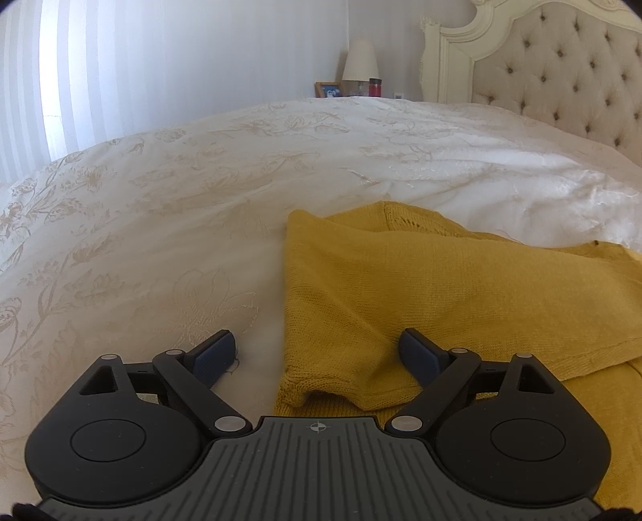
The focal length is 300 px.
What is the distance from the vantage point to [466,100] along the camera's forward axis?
3.601 ft

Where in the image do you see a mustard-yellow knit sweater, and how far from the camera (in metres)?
(441, 289), 0.146 metres

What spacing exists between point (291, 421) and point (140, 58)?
130.9 centimetres

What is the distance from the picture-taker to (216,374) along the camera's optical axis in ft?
0.36

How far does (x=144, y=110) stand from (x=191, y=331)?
3.926 ft

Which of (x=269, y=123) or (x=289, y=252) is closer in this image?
(x=289, y=252)

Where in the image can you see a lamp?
(360, 60)

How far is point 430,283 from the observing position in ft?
0.49

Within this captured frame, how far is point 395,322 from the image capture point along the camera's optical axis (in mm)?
137

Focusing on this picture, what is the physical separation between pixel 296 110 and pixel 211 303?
53.9cm

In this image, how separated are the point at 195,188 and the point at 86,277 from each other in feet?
0.47

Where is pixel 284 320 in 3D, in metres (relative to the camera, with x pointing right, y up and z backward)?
(-0.015, -0.025, -0.139)

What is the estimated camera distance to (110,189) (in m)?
0.28

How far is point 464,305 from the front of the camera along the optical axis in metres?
0.14

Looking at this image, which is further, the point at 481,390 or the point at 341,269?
the point at 341,269

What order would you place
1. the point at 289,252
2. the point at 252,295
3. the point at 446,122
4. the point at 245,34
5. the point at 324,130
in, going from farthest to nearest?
the point at 245,34, the point at 446,122, the point at 324,130, the point at 289,252, the point at 252,295

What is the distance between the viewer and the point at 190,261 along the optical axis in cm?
17.4

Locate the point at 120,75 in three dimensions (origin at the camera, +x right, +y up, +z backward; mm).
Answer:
(-746, 732, -774)

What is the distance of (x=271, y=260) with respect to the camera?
17.6 centimetres

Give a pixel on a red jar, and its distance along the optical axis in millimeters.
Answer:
(374, 87), 1164 millimeters
